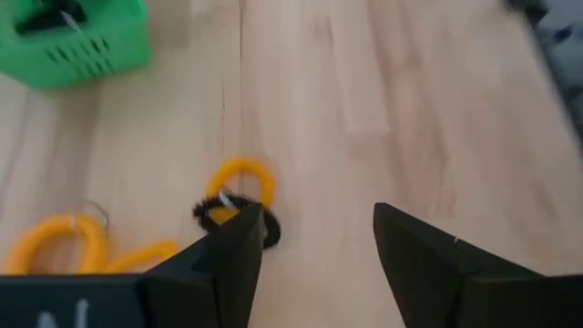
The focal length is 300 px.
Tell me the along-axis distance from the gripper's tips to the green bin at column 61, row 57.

12.3 centimetres or so.

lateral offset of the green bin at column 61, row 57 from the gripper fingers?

Best guess: 17.5 centimetres left.

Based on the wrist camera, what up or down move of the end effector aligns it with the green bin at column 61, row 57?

Estimate: 5.7 centimetres up.

